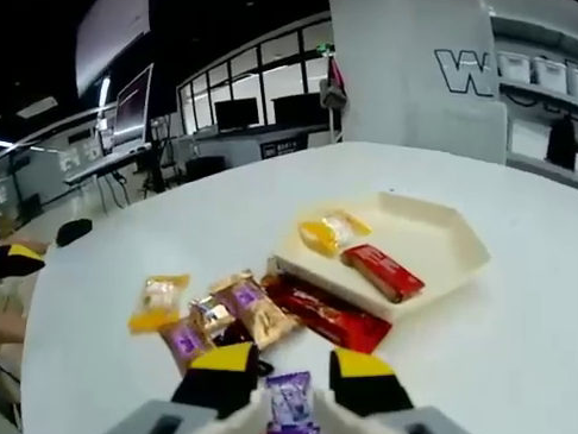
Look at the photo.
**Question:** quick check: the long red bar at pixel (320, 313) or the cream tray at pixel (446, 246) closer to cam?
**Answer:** long red bar

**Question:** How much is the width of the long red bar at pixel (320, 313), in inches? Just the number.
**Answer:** 1.1

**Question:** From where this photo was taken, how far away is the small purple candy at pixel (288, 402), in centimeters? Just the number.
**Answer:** 11.7

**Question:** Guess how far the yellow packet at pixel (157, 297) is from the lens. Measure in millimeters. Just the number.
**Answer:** 193

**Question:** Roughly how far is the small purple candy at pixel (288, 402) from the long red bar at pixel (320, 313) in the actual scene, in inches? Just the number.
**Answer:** 2.7

